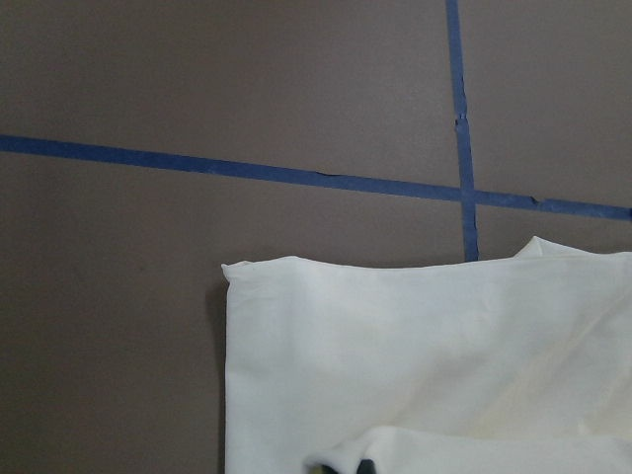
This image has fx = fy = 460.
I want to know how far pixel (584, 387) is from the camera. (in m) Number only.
0.274

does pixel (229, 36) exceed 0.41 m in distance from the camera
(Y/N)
N

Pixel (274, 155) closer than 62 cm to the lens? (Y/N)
Y

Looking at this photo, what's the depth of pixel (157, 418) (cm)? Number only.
23.5

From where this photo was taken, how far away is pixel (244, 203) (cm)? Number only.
27.6

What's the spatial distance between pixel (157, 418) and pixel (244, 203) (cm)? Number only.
12.6

